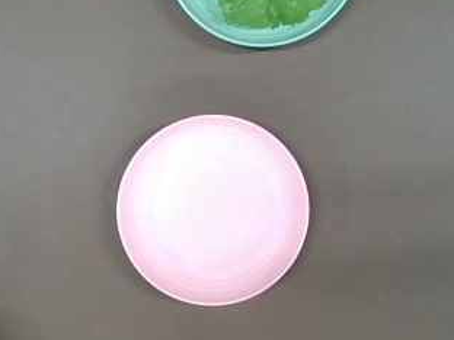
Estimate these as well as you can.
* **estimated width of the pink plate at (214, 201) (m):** 0.201
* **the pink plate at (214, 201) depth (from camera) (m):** 0.606
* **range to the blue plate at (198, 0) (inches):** 22.3
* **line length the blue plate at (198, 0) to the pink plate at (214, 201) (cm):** 20.5
